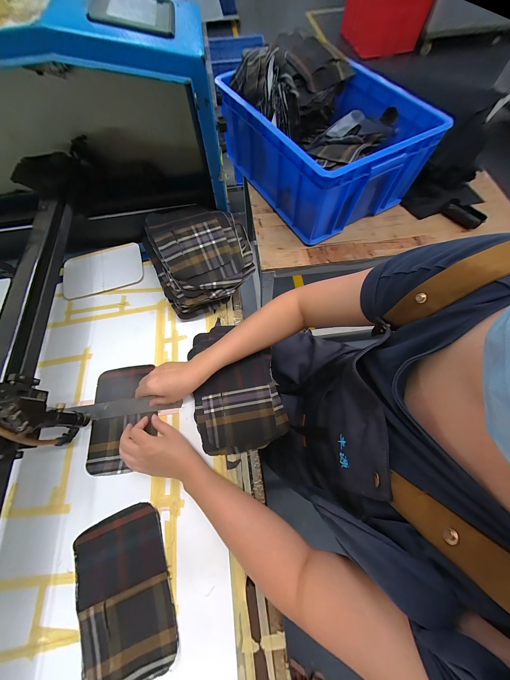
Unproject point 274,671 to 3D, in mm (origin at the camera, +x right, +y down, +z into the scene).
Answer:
(25, 454, 335)

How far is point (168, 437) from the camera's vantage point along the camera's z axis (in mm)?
409

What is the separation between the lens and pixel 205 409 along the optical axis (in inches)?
17.63

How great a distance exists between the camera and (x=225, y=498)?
1.204 ft

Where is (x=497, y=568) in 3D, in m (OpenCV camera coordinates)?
(0.156, 0.147, 0.159)

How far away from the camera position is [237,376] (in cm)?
47.4

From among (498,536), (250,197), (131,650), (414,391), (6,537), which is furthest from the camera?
(250,197)

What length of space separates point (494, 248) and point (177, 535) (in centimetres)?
55.7

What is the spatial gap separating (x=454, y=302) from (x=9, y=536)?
72.4 cm

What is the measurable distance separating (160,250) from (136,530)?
498 mm

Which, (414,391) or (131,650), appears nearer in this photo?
(414,391)

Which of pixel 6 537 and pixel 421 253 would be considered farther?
pixel 6 537

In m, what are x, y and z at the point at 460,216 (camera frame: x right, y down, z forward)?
(0.590, -0.357, 0.670)

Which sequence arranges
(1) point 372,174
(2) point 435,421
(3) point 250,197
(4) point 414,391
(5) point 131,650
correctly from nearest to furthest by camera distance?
1. (2) point 435,421
2. (4) point 414,391
3. (5) point 131,650
4. (1) point 372,174
5. (3) point 250,197

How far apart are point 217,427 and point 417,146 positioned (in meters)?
0.760

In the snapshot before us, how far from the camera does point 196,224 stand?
462mm

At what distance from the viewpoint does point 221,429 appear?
43.8cm

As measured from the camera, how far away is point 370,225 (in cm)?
66.8

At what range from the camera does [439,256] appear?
0.781 feet

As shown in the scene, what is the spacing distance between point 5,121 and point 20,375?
0.619m

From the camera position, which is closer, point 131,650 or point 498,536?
point 498,536

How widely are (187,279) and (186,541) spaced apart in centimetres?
45.8

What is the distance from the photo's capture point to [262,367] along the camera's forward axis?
1.594ft
